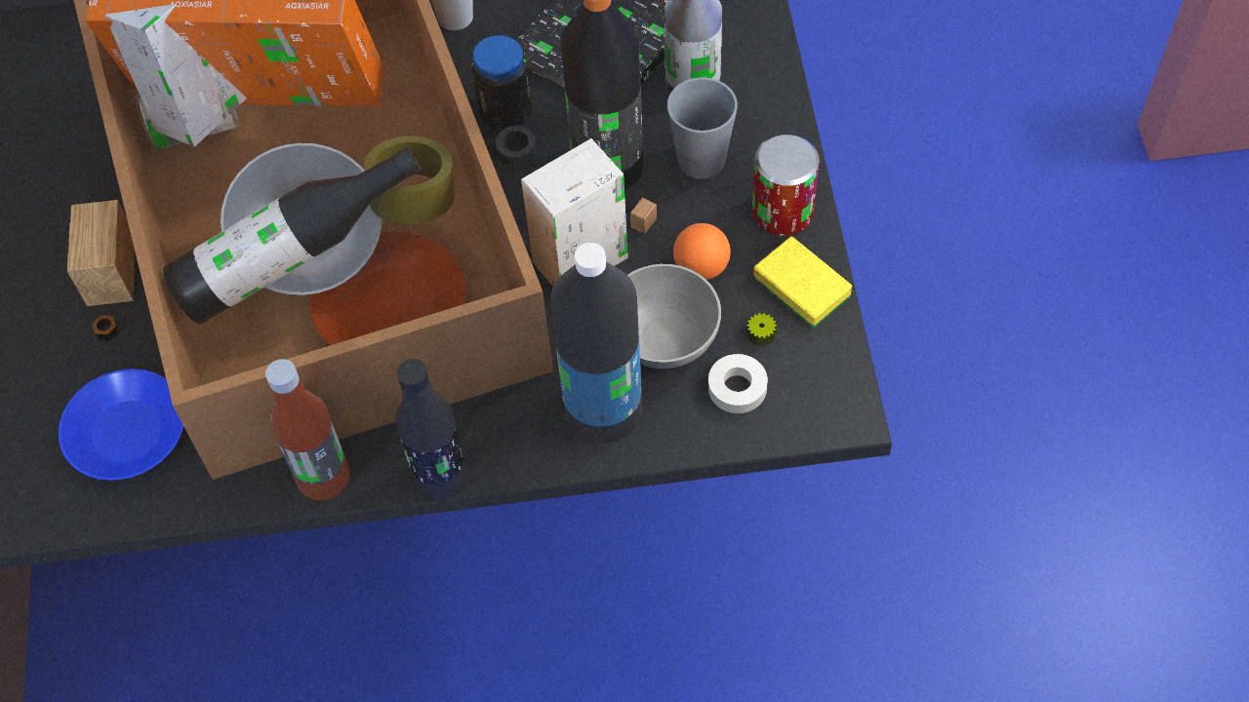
measured distance the ball at (x=703, y=250) to the box at (x=269, y=47) - 0.5 metres.
